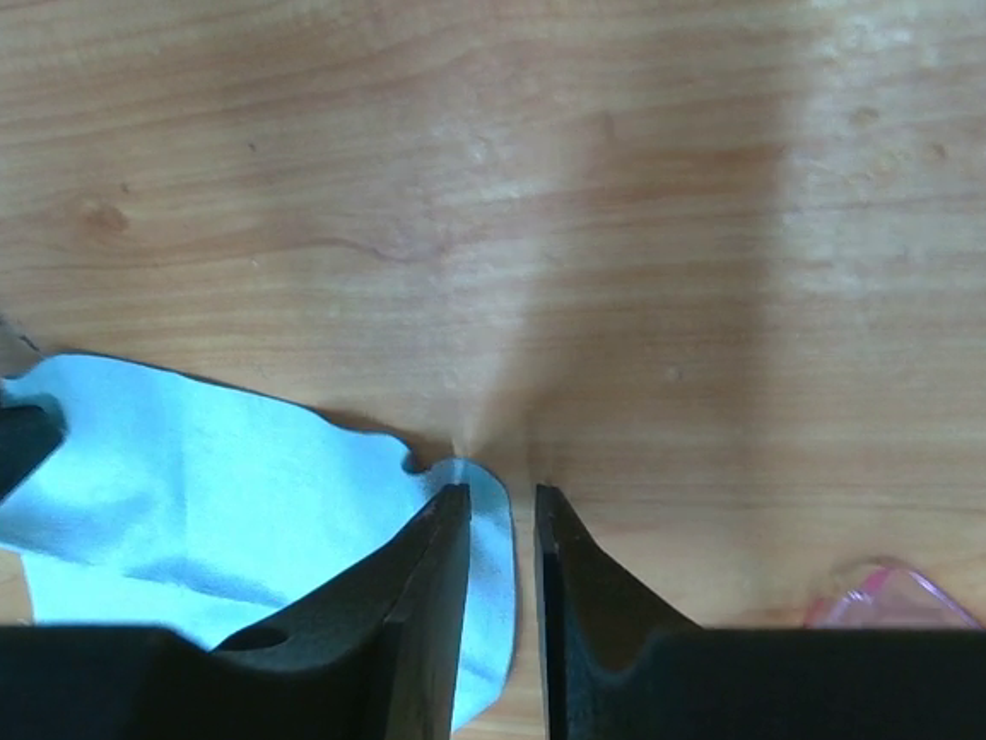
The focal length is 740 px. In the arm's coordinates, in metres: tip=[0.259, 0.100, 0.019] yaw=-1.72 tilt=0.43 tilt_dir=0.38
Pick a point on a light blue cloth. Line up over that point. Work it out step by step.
Light blue cloth: at (207, 499)
Spot straight below the gripper: (504, 493)
Offset right in the image: about -0.073 m
Offset up in the image: about -0.014 m
Image right, in the arm's axes = (cos(yaw), sin(yaw)) = (cos(-1.72), sin(-1.72)) = (-0.149, -0.989)
Image up, in the arm's axes = (-sin(yaw), cos(yaw)) = (0.989, -0.149)
Move = offset right * image right + offset up * image up = -0.073 * (-0.149, -0.989) + (-0.014) * (0.989, -0.149) = (-0.003, 0.074) m
Target = tip + move = (0.259, 0.100) + (-0.003, 0.074) = (0.256, 0.174) m
Distance to move = sqrt((-0.003)^2 + 0.074^2) = 0.074 m
Lined up already (within 0.02 m)? 0.074 >= 0.02, so no
